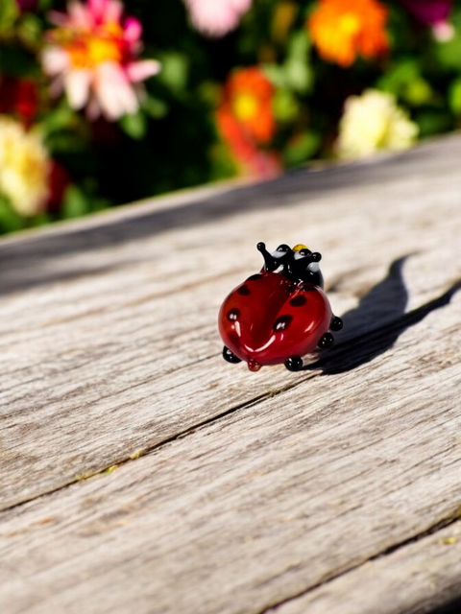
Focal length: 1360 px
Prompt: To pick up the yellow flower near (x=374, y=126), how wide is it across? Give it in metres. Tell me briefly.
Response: Looks like 0.054 m.

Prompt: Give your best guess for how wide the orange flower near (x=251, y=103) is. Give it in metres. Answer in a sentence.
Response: My estimate is 0.059 m.

